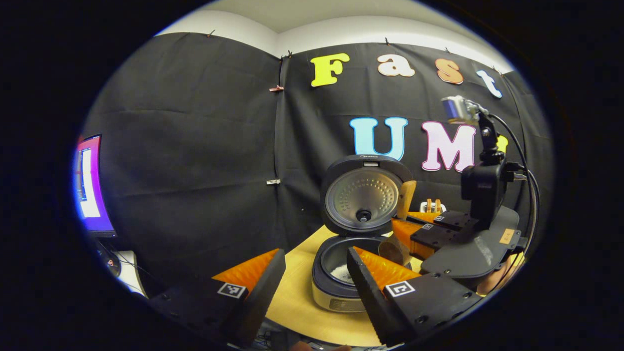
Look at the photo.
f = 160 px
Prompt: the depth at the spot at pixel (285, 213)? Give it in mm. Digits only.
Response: 1075

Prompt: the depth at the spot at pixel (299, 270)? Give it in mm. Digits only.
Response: 452

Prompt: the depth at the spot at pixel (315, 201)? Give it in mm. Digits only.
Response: 1020

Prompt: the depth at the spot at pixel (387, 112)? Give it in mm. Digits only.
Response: 762

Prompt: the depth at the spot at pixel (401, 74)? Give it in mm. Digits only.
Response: 667

